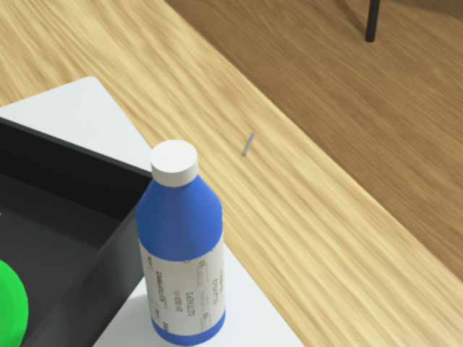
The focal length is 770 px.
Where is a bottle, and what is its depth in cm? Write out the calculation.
Position in the image: (181, 248)
Opposite edges: (139, 245), (223, 240)
Size in the image = sqrt((223 - 139)**2 + (245 - 240)**2) = 84 px
Physical size ~ 5.8 cm
Depth = focal length * physical size / size in the image = 770 * 5.8 / 84 = 53.2 cm
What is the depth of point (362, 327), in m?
0.603
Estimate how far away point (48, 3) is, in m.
0.937
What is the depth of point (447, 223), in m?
1.729
